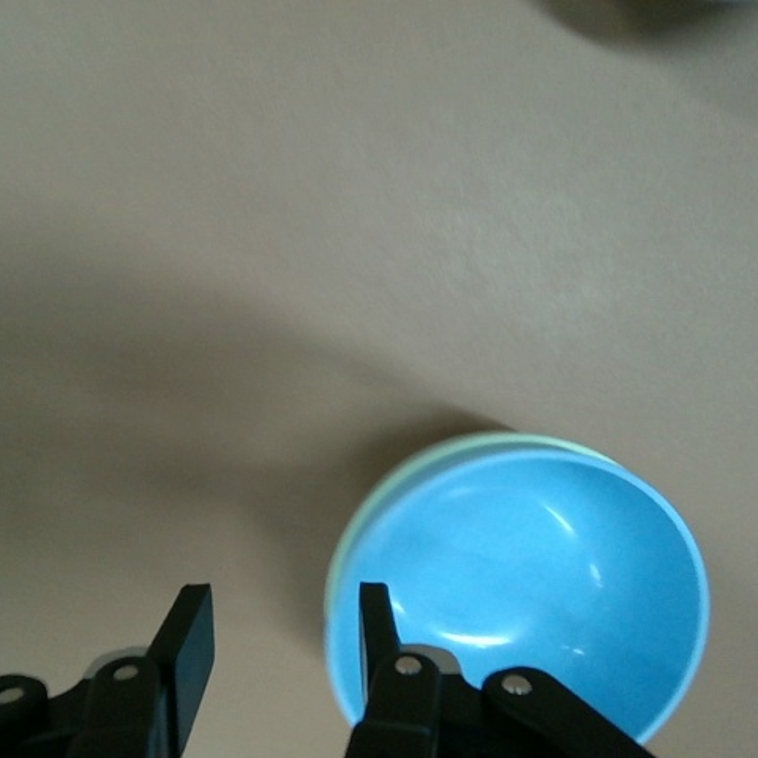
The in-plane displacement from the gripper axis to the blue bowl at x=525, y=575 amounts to 9.6 centimeters to the right and 2.7 centimeters down.
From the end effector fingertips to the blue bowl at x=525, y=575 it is 13.8 centimeters.
